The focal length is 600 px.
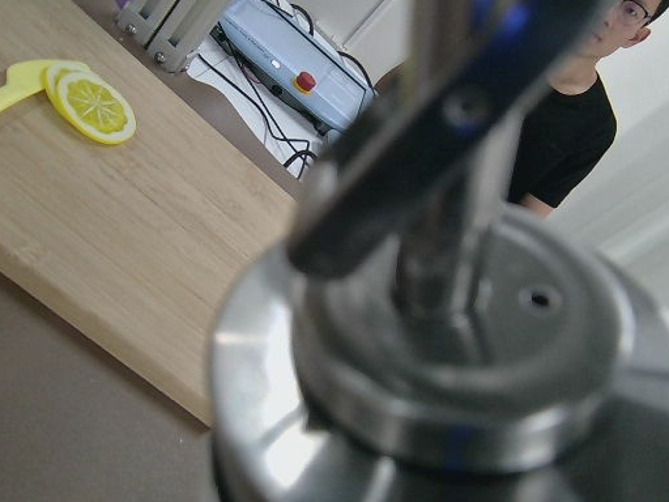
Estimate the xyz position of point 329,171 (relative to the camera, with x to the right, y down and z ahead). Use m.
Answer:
(-0.001, -0.013, 0.097)

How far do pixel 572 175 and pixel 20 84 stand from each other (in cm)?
135.9

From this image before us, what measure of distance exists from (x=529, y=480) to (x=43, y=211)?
0.324 m

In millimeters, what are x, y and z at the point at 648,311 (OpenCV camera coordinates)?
(61, 12, 117)

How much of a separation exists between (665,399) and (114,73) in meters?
0.455

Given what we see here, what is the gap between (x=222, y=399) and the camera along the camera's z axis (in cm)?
10.9

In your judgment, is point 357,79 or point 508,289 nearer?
point 508,289

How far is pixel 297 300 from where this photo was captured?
12.0 cm

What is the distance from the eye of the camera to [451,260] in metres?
0.103

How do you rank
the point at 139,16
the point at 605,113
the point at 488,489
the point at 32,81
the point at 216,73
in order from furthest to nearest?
the point at 605,113 → the point at 216,73 → the point at 139,16 → the point at 32,81 → the point at 488,489

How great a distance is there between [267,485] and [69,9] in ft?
1.582

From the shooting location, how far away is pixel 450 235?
100 millimetres

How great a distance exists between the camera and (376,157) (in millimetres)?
89

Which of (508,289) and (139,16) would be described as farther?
(139,16)

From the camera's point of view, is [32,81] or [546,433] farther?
[32,81]

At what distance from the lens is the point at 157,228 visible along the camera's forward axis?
1.313ft

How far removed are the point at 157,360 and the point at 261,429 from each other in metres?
0.254

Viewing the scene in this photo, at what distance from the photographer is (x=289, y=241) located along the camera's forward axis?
0.103 metres

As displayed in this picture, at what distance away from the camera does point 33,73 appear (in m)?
0.395

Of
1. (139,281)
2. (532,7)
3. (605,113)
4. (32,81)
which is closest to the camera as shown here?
(532,7)

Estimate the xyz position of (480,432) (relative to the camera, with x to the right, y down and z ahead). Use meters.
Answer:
(0.023, 0.029, 0.095)

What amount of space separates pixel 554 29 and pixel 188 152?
0.424 m

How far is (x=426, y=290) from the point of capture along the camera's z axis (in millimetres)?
107
